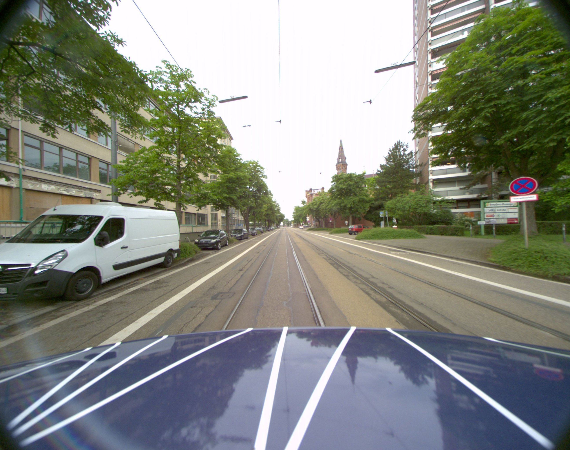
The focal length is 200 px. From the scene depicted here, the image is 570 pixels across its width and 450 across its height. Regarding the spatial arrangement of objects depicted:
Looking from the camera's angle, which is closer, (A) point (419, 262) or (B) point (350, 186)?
(A) point (419, 262)

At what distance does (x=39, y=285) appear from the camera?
4.10m

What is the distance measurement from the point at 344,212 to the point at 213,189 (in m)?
36.2

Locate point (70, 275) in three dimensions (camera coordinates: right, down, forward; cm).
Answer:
(-486, 109, 452)

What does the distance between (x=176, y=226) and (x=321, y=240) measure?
14967 mm

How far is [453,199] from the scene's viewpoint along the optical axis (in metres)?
24.8

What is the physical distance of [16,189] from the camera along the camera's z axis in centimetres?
1415

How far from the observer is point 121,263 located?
596 centimetres

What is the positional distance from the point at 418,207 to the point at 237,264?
22.5 m

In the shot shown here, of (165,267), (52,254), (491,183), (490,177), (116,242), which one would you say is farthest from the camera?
(490,177)

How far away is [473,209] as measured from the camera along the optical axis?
24.0m

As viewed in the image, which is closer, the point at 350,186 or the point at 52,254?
the point at 52,254

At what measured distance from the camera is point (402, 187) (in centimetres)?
3187

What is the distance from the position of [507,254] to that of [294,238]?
19.4 metres

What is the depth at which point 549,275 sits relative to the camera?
573 centimetres

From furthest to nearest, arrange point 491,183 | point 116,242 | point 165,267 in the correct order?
point 491,183, point 165,267, point 116,242

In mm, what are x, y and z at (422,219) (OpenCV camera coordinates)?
(19910, -1149, 29231)

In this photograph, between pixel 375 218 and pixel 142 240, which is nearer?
pixel 142 240

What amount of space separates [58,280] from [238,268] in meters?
4.79

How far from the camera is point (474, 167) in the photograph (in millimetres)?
10581

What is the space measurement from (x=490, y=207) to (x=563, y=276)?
562 inches

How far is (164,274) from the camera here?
25.9ft

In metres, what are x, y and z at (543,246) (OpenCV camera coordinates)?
(8.94, 0.68, 6.94)
